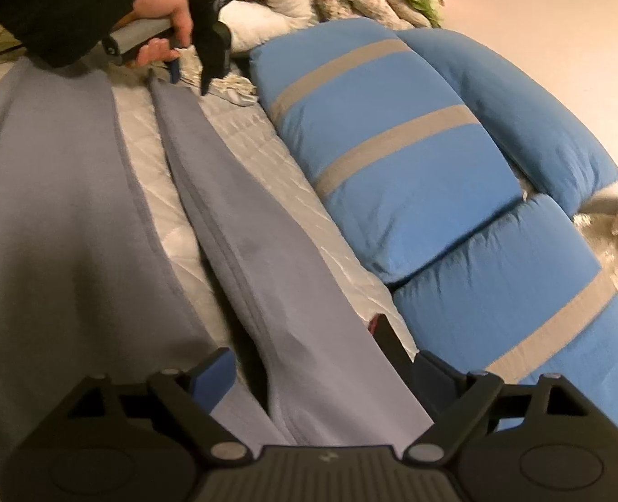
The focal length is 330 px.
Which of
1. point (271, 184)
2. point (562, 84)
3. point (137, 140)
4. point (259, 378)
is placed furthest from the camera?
point (562, 84)

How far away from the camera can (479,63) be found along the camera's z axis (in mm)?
601

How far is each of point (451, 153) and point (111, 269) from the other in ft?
1.652

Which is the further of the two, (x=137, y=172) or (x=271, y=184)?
(x=271, y=184)

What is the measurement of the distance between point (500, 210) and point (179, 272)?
48.1 centimetres

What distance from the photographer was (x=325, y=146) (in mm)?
558

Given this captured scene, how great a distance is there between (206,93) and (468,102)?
51.1cm

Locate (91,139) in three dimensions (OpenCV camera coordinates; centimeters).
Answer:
(-16.6, -8.7, 20.9)

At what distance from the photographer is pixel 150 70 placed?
1.288 ft

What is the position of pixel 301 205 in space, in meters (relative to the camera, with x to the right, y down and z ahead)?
(-0.012, -0.066, 0.490)

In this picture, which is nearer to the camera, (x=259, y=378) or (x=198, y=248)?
(x=259, y=378)

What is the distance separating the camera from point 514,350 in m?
0.368

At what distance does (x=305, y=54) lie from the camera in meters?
0.602

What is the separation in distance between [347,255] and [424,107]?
0.299m

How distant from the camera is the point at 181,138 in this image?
0.316m

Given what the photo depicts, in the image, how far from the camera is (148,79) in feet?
1.247

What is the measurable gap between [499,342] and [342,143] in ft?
1.280

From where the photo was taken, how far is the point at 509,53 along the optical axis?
732mm

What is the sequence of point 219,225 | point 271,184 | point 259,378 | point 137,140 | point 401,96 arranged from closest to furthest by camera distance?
point 259,378
point 219,225
point 137,140
point 271,184
point 401,96

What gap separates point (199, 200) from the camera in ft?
0.849

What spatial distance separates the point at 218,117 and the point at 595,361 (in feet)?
2.166

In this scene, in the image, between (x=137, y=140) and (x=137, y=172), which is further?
(x=137, y=140)

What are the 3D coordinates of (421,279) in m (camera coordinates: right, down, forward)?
(0.162, 0.041, 0.470)
